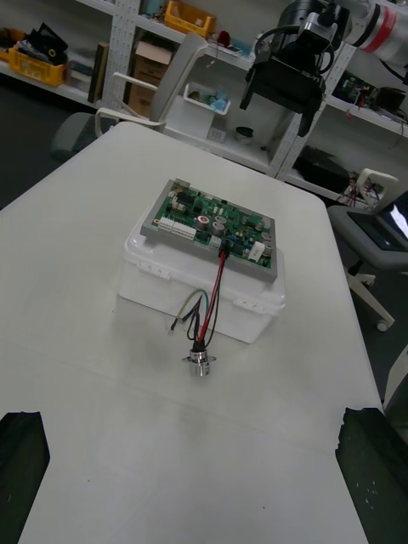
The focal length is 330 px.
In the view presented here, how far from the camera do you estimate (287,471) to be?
1.351 feet

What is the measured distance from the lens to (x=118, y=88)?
245.6 cm

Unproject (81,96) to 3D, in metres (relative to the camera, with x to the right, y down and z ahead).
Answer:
(-0.924, -1.346, 2.549)

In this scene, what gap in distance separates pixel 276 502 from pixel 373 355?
1.605 m

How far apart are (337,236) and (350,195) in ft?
3.927

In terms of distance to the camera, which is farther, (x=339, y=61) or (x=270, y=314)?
(x=339, y=61)

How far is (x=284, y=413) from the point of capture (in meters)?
0.471

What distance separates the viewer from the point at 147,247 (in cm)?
46.8

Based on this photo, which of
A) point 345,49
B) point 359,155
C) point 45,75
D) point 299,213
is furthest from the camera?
point 359,155

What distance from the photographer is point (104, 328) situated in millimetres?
482

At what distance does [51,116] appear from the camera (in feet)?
8.559

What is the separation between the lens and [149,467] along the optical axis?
366 millimetres

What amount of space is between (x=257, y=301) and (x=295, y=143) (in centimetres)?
256.0

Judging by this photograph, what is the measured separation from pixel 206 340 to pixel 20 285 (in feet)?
0.955

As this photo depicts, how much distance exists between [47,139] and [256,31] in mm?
1715

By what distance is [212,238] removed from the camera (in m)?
0.463

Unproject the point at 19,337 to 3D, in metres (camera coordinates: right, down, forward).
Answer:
(-0.237, 0.086, 0.431)

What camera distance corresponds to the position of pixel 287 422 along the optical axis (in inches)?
18.23

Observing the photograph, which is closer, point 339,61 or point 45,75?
point 339,61

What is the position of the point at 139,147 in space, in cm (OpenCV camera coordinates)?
(-18.1, -36.6, 98.6)

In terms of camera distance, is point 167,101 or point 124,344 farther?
point 167,101

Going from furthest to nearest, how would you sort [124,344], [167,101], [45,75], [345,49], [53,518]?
[45,75], [345,49], [167,101], [124,344], [53,518]

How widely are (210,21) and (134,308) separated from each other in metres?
2.532
